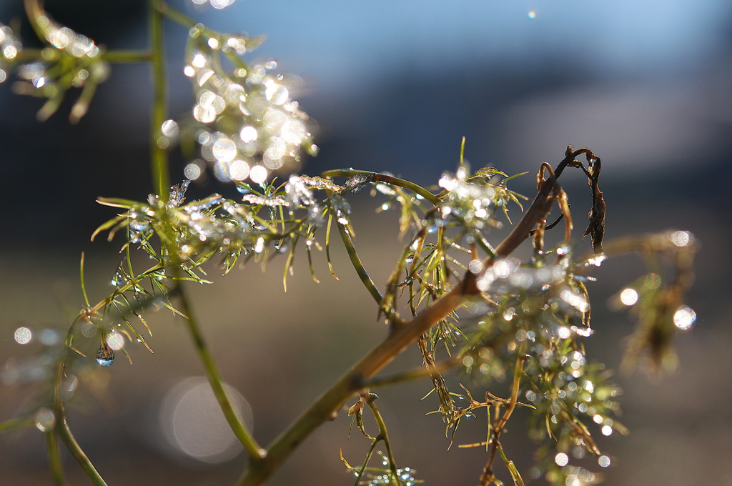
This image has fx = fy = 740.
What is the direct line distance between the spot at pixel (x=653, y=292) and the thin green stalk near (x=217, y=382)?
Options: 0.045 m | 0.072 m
0.072 m
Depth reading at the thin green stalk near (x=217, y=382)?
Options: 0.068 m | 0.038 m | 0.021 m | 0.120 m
0.120 m
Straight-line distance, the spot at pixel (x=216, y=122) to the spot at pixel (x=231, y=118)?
0.003 m
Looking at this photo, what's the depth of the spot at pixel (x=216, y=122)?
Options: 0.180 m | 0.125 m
0.125 m
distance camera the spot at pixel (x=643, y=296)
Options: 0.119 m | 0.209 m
0.119 m
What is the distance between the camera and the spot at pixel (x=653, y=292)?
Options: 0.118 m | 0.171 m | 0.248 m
0.118 m
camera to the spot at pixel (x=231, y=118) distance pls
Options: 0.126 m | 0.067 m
0.126 m
